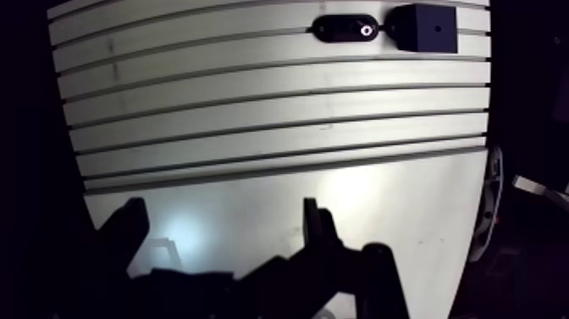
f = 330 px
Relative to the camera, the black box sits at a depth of 42.0 cm.
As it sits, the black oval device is 2.6 cm tall.
